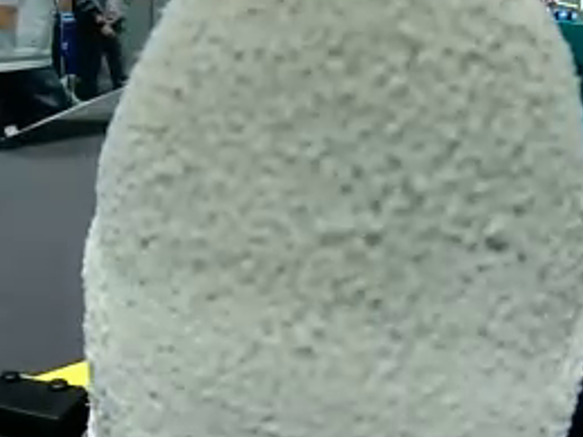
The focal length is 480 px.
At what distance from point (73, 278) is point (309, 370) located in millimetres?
201

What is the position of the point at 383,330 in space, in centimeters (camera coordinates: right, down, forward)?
(0.9, 1.1, 4.5)

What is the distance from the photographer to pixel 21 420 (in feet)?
0.23

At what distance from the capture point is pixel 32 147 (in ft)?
1.37

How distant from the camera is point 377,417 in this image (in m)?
0.04

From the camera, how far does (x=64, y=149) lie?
0.41m

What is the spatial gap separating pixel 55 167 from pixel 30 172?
0.02 m

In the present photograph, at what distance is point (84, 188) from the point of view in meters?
0.32

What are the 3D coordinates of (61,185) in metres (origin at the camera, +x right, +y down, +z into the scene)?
(-0.169, -0.021, 0.323)

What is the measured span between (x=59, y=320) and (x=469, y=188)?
0.613 feet

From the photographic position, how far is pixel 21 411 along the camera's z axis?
0.07m

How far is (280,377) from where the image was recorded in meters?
0.05

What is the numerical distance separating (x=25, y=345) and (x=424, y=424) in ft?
0.57

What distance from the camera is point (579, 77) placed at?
17.87 inches

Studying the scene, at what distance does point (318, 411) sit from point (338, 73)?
3.4 cm

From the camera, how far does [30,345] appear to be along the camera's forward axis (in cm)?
16.6

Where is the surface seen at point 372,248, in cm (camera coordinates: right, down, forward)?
(0.8, 0.3, 4.5)
